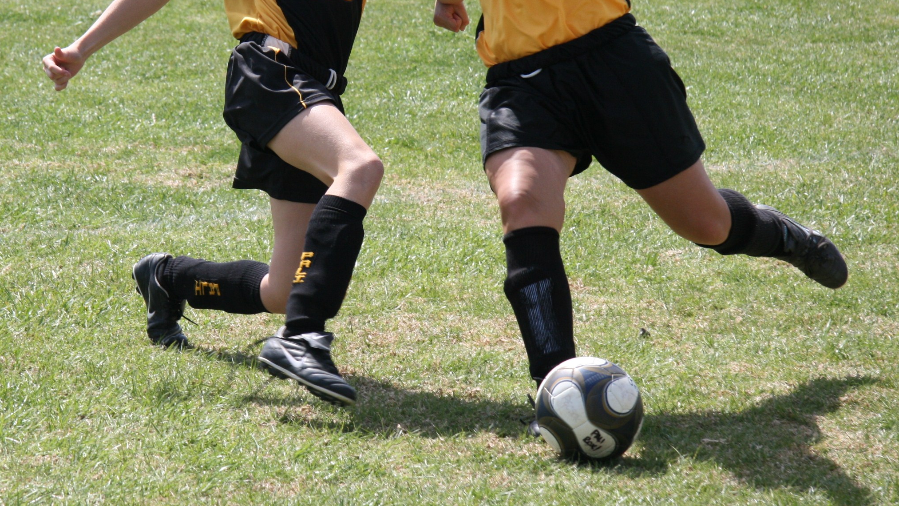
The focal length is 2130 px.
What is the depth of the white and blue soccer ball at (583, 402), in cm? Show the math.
Endpoints: (535, 408), (643, 408)
True size ~ 29.1 cm
Size in pixels = 643 - 535 = 108 px
Distance = focal length * true size / size in pixels = 2130 * 29.1 / 108 = 573.9 cm
